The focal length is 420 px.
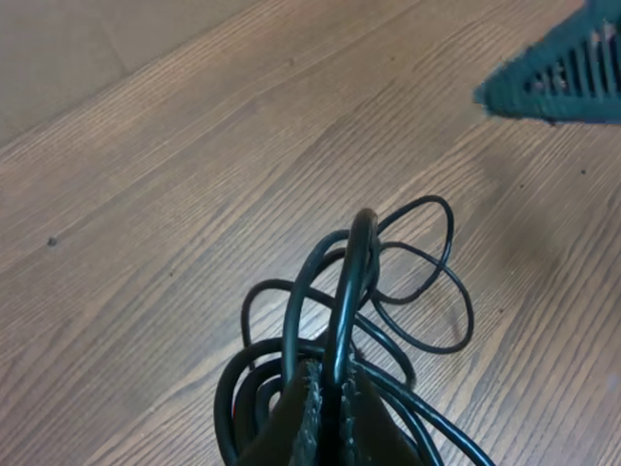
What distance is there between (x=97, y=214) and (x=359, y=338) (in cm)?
30.4

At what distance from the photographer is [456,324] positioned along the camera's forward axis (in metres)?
0.371

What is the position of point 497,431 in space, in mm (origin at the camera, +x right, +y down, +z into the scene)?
(150, 160, 326)

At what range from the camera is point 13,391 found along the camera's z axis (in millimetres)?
374

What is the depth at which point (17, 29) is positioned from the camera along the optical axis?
1.508 ft

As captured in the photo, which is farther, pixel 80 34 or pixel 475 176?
pixel 80 34

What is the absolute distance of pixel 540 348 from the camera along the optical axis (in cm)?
35.4

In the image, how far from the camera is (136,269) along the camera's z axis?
422mm

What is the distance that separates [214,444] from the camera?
340mm

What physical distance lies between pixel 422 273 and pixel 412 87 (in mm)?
254

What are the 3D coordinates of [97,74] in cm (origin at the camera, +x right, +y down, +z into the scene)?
(-26.5, -19.9, 54.2)

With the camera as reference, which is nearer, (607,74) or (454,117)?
(607,74)

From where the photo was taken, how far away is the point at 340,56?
1.825 ft

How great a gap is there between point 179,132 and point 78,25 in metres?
0.162

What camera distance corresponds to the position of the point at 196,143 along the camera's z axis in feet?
1.635

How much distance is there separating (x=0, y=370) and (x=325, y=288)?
29.4 centimetres

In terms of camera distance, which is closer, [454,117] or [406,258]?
[406,258]

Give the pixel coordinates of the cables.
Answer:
[356, 280]
